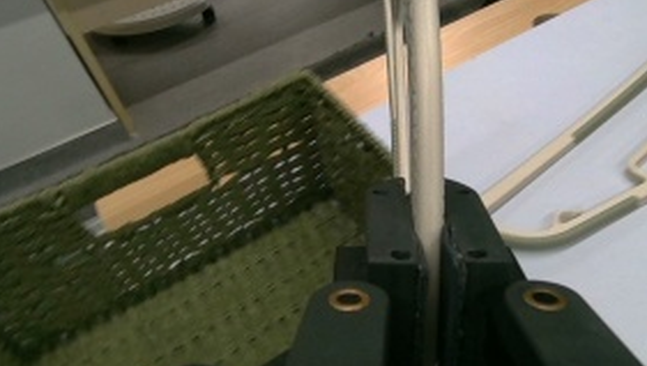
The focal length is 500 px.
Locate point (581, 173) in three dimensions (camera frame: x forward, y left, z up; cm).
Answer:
(40.0, -21.5, 0.8)

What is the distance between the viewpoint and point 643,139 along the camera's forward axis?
416 mm

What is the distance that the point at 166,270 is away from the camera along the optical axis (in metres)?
0.383

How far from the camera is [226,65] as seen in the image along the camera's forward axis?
169.4 centimetres

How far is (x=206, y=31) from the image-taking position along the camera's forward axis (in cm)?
186.9

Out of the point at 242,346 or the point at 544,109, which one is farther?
the point at 544,109

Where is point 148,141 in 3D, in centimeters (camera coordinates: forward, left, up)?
(149.3, 50.3, 11.9)

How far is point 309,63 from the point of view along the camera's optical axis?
1.632 metres

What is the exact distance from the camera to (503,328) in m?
0.070

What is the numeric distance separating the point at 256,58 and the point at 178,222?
1412mm

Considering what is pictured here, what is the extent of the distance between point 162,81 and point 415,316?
5.685 feet

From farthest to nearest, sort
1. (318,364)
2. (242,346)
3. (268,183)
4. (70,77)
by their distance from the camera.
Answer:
(70,77)
(268,183)
(242,346)
(318,364)

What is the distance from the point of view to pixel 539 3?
62.1 centimetres

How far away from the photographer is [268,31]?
1.809m

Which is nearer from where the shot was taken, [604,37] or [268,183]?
[268,183]

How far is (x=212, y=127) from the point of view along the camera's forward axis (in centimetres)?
33.1

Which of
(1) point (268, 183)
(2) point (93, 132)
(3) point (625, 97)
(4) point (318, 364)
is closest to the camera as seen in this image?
(4) point (318, 364)

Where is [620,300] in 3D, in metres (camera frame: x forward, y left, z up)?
(0.321, -0.202, -0.080)

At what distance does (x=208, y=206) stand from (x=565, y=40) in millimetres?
419

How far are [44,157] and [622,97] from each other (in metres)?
1.425

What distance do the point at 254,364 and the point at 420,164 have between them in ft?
0.910

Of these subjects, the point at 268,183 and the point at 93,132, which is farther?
the point at 93,132

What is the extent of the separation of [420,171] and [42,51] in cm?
140.7
